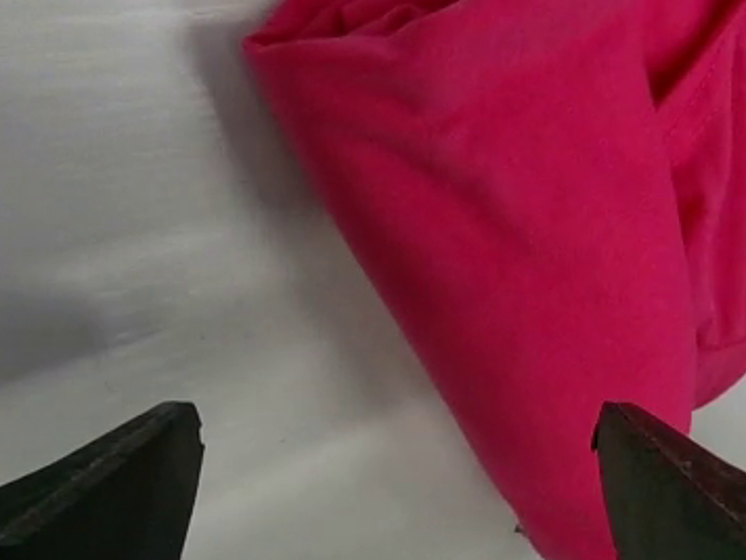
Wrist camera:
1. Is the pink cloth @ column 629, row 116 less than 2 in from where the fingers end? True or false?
False
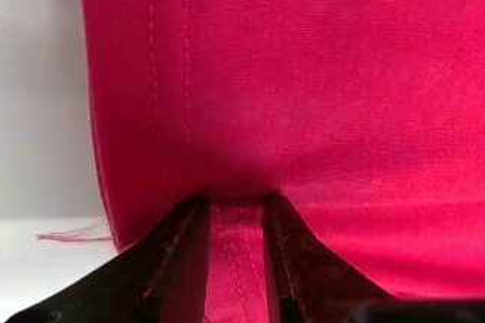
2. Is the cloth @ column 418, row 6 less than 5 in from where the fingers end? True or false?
True
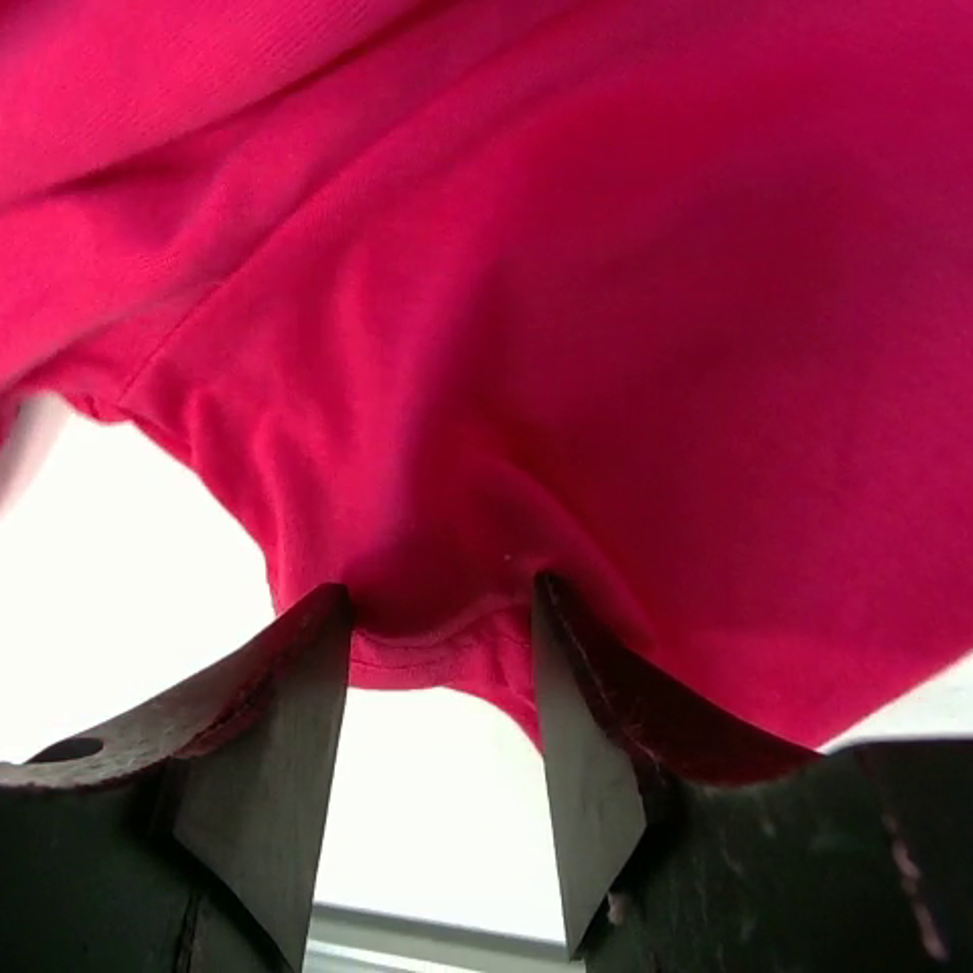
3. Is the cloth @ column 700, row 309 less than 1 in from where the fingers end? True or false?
False
